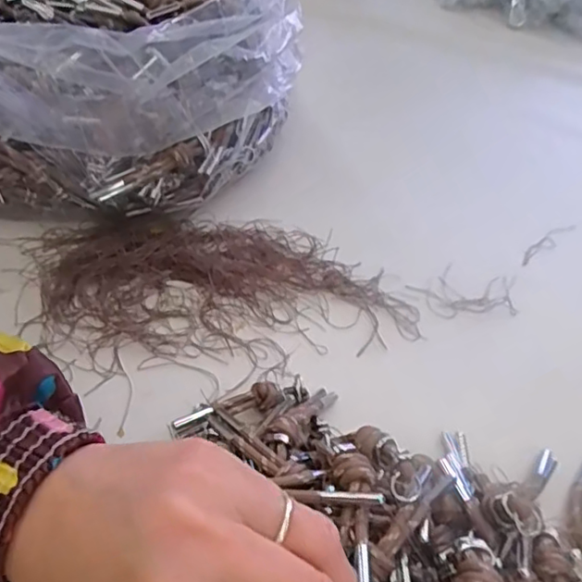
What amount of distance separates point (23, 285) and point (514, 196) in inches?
16.28

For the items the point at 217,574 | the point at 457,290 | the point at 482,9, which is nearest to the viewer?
the point at 217,574

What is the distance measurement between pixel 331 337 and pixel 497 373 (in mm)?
110

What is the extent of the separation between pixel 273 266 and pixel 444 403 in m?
0.140

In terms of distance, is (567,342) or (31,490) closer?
(31,490)

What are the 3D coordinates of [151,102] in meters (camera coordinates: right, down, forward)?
(-0.084, -0.111, 0.353)

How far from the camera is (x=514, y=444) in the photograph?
15.23 inches

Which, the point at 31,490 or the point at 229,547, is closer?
the point at 229,547

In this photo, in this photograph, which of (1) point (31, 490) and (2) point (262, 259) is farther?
(2) point (262, 259)

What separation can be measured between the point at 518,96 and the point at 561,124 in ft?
0.160

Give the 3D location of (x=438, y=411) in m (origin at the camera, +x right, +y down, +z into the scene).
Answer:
(0.085, 0.074, 0.390)

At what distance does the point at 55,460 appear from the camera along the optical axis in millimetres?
196

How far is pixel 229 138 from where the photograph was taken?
0.433m

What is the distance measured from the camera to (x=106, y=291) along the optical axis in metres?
0.372

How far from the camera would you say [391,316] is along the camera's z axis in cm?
43.4

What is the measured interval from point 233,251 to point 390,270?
0.380 ft

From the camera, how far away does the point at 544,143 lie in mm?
623

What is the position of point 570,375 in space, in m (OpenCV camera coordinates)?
(0.180, 0.057, 0.443)

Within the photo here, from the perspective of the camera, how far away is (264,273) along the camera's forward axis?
16.54 inches

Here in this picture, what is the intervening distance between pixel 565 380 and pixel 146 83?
0.329 meters

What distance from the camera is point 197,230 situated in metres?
0.430

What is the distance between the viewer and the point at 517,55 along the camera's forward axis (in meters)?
0.747

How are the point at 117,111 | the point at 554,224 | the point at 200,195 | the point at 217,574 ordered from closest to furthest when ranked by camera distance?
the point at 217,574, the point at 117,111, the point at 200,195, the point at 554,224
